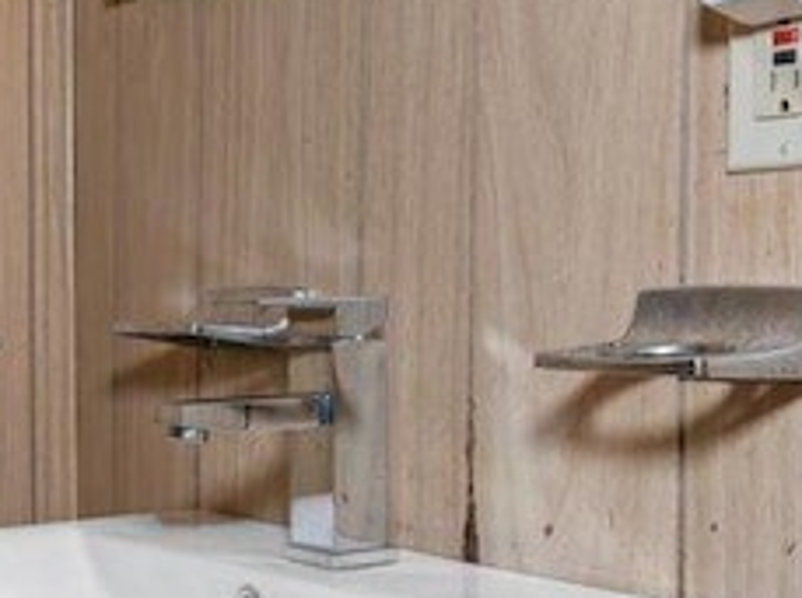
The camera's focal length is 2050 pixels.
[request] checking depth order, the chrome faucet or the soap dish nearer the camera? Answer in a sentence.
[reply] It looks like the soap dish is nearer.
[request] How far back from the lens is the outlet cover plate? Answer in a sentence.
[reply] The depth is 94.1cm.
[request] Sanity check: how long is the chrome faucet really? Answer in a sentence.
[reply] I'd say 17.1cm.
